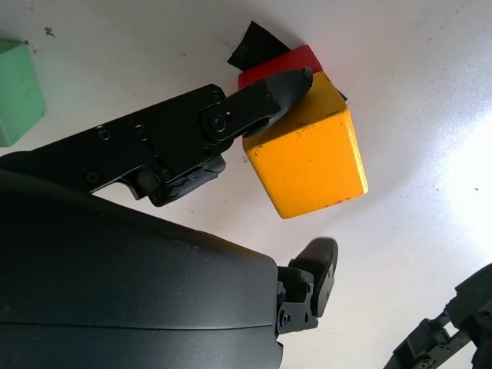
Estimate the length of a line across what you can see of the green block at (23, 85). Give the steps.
True size: about 5.6 cm
Opposite edges: (23, 42), (23, 135)
Apparent size = 135 - 42 = 93 px
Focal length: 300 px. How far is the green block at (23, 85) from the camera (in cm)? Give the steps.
Depth = focal length * true size / apparent size = 300 * 5.6 / 93 = 18.1 cm
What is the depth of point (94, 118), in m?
0.221
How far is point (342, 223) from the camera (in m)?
0.310
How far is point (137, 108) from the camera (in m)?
0.218
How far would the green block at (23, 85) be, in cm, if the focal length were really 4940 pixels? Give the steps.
Depth = focal length * true size / apparent size = 4940 * 5.6 / 93 = 297.5 cm
